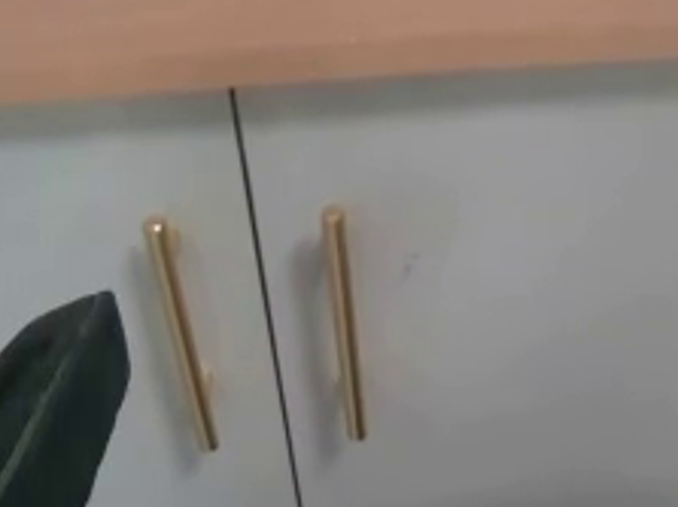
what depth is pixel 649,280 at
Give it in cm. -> Depth: 50 centimeters.
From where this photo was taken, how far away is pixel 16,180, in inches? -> Approximately 17 inches.
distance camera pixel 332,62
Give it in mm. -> Looks like 399 millimeters.
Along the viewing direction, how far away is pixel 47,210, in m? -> The camera is 0.45 meters from pixel 47,210.
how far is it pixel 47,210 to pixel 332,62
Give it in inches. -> My estimate is 6 inches.
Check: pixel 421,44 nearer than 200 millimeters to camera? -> No
